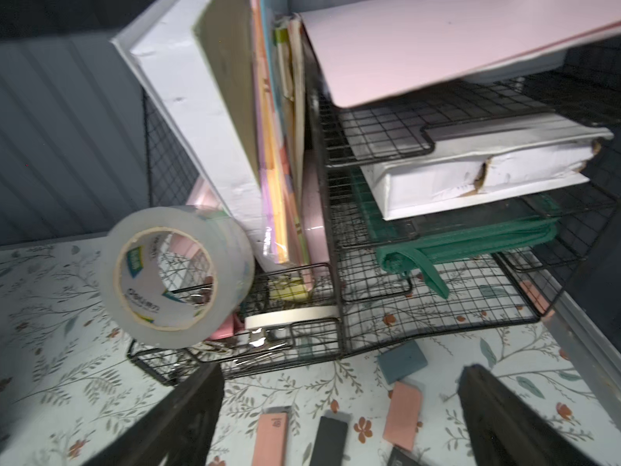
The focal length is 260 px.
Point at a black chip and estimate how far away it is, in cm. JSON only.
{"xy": [329, 440], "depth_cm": 21.8}
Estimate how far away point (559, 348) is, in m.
0.263
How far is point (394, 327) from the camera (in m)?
0.292
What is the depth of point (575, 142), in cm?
19.2
